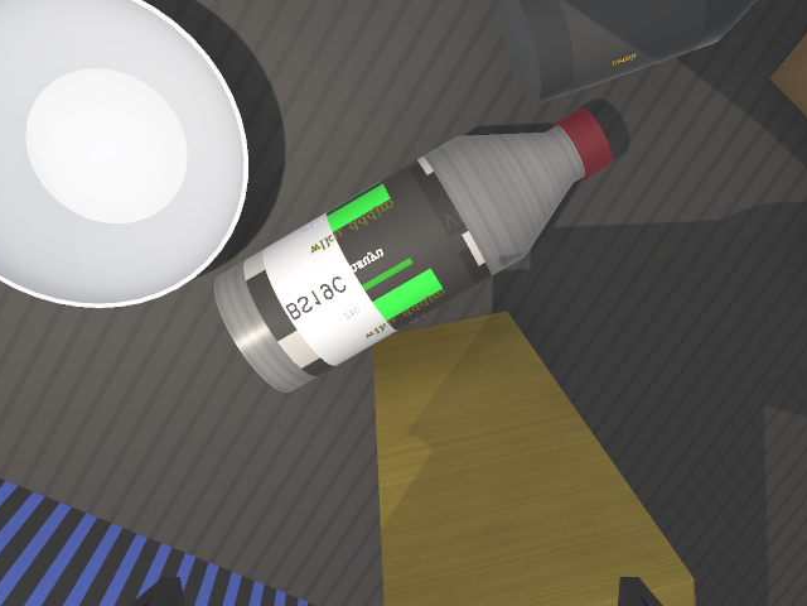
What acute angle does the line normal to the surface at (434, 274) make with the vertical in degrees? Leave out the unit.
19
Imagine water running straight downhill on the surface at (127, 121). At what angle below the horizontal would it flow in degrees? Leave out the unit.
0
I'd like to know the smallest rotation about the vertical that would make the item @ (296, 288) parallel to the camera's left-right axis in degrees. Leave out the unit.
30
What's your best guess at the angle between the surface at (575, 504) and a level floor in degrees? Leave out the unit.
90
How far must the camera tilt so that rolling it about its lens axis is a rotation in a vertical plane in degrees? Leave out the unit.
73
